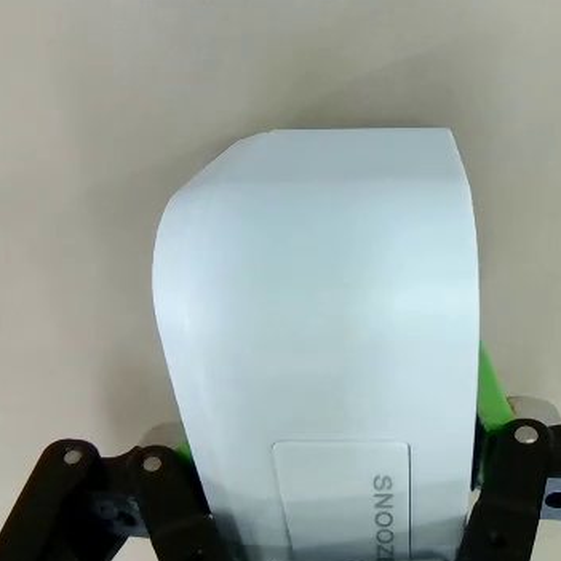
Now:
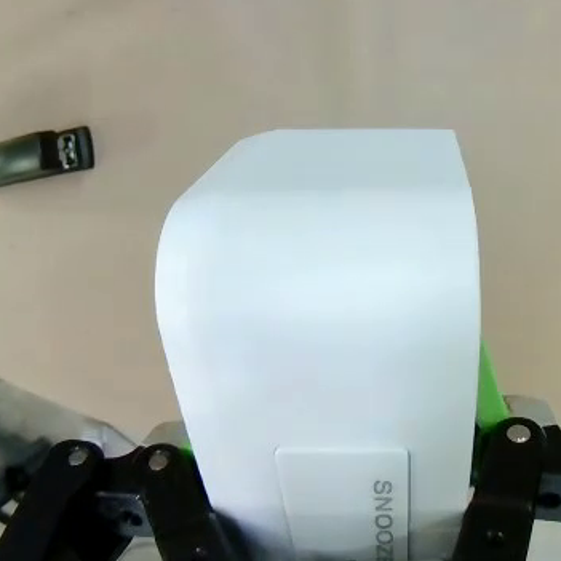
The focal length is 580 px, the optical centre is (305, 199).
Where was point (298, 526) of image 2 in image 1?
moved
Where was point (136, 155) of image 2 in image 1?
[79, 253]
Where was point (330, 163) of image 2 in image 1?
moved
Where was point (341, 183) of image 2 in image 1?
moved
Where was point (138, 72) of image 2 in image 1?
[49, 27]
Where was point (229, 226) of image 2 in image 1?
moved
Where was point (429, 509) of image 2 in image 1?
moved
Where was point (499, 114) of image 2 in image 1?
out of view
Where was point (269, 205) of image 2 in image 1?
moved
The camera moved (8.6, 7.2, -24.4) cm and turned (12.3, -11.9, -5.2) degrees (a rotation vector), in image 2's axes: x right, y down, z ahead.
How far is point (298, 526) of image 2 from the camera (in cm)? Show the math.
Match in image 1: it moved, so can't triangulate
Estimated depth ≈ 9.5 cm
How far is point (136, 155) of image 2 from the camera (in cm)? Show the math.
Match in image 1: (79, 253)
Lens distortion: too large to triangulate
Estimated depth ≈ 39.4 cm
